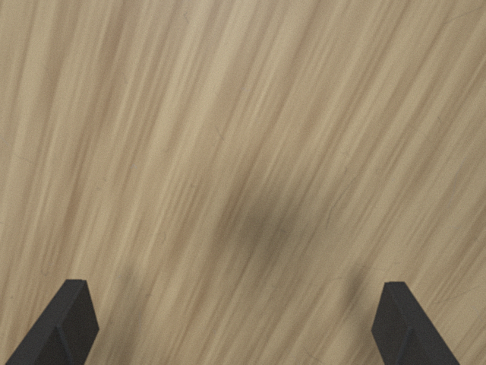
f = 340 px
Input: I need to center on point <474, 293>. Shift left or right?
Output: right
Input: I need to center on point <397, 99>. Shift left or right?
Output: right
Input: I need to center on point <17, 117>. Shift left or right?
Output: left
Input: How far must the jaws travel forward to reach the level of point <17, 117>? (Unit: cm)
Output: 5.0
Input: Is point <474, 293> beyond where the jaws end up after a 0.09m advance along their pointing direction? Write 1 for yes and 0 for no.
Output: 0
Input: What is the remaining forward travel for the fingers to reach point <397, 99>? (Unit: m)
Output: 0.053
